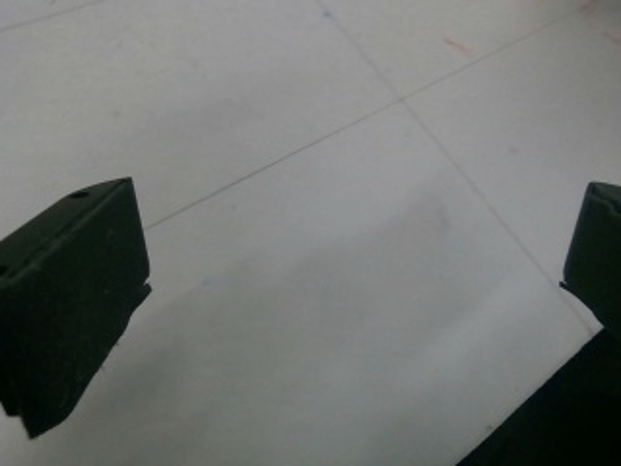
More than 0.083 m between the camera and pixel (464, 41)?
Answer: yes
More than 0.31 m between the camera and pixel (257, 317)?
Answer: no
More than 0.06 m between the camera and pixel (493, 393)?
Answer: yes
More than 0.21 m between the camera and pixel (425, 74)?
Answer: no
